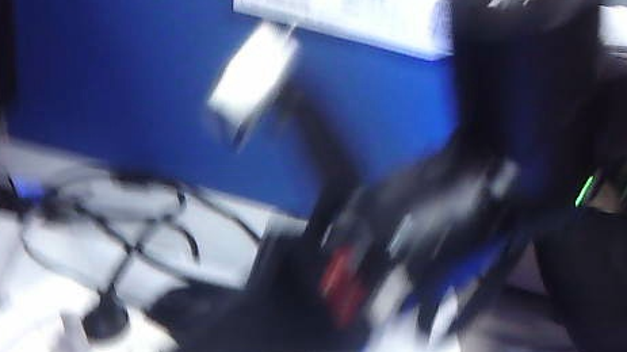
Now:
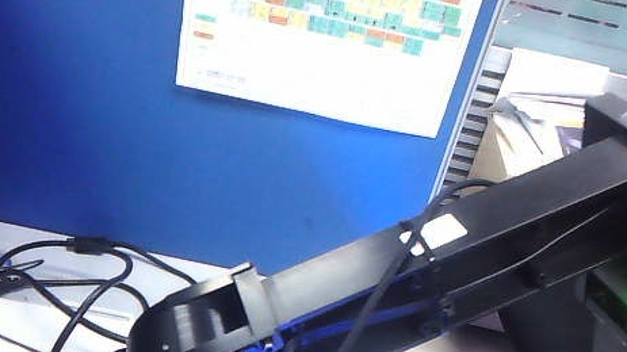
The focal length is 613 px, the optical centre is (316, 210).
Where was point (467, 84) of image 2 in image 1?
hidden
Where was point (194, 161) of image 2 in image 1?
hidden
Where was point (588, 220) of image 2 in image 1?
moved
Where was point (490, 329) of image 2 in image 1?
[528, 291]
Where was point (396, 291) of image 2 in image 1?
moved
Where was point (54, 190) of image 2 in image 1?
[100, 122]
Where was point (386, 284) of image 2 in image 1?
moved
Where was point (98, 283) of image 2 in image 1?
[145, 220]
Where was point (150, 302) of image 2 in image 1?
[200, 242]
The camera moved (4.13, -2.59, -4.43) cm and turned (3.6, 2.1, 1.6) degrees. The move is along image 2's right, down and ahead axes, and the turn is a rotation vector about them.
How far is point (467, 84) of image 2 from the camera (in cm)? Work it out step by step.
Same point in image 1: hidden, so can't triangulate
Depth ≈ 65.9 cm
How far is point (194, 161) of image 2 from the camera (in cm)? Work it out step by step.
Same point in image 1: hidden, so can't triangulate
Depth ≈ 72.7 cm
